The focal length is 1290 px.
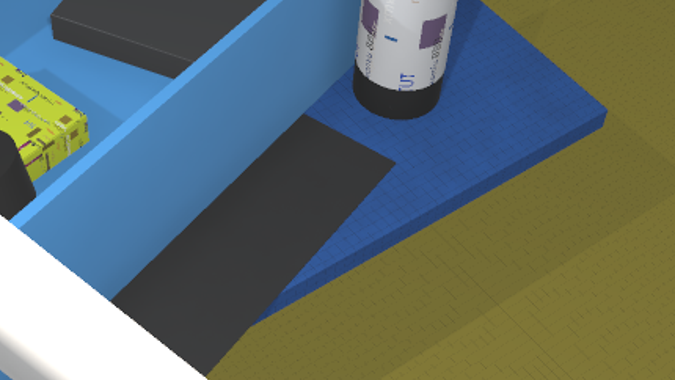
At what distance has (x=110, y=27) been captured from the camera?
1257 mm

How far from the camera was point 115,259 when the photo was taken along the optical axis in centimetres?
106.2

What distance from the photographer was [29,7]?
51.80 inches

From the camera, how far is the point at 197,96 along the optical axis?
1.048 meters

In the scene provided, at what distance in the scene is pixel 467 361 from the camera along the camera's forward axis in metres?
1.828
